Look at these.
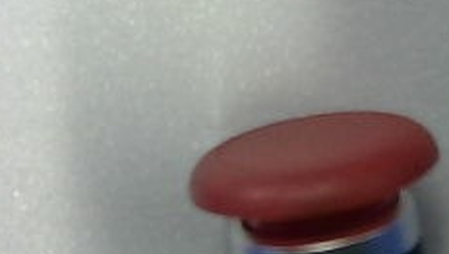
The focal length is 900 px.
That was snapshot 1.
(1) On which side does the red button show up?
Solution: right
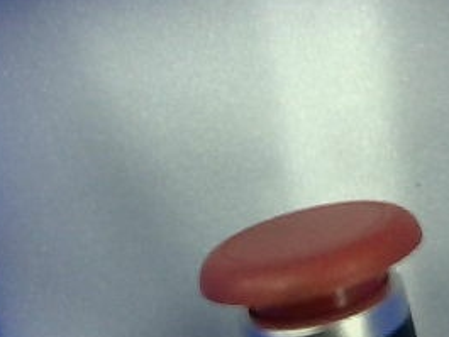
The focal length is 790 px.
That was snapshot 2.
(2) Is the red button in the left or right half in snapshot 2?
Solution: right
